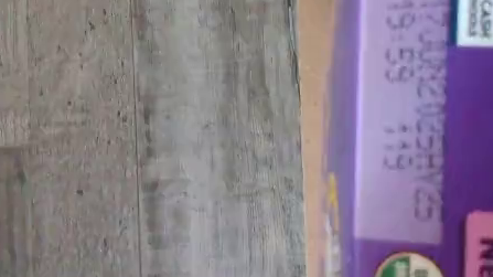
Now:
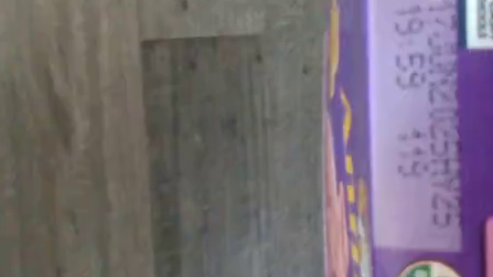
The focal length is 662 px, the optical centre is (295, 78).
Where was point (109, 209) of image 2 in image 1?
out of view
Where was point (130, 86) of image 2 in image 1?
out of view
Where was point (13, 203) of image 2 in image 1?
out of view
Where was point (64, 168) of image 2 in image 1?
out of view
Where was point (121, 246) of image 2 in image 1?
out of view
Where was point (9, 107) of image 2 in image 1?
out of view
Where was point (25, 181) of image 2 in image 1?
out of view
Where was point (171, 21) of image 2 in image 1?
out of view
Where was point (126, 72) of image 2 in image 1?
out of view
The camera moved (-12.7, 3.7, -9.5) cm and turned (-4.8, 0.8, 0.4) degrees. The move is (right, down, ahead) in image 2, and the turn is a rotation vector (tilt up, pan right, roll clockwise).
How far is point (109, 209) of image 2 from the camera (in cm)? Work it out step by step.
In image 1: out of view, so can't triangulate
Depth ≈ 45.6 cm
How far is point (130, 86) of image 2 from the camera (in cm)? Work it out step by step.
In image 1: out of view, so can't triangulate
Depth ≈ 45.3 cm
